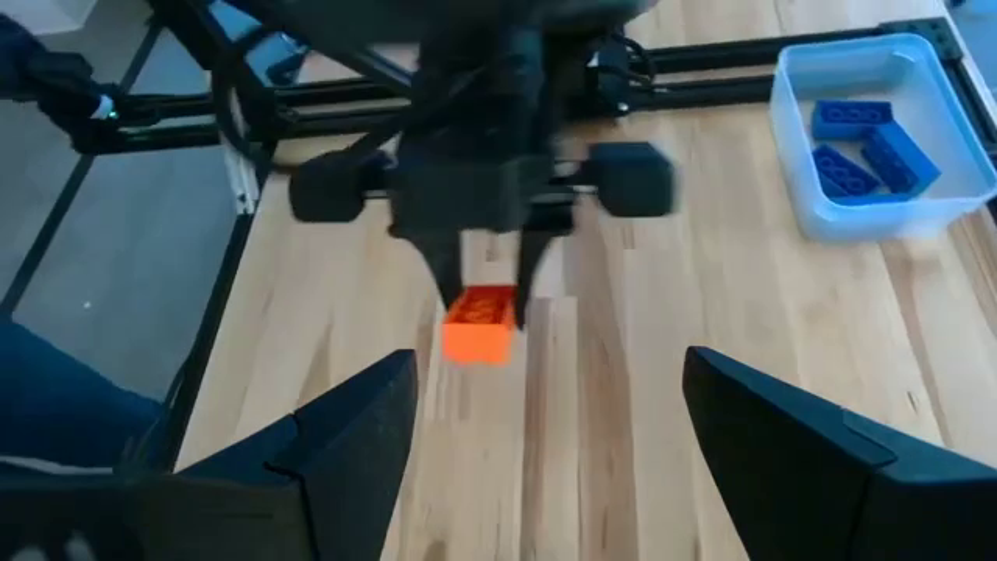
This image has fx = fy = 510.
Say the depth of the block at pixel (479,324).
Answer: 0.269 meters.
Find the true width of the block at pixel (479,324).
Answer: 0.037 meters.
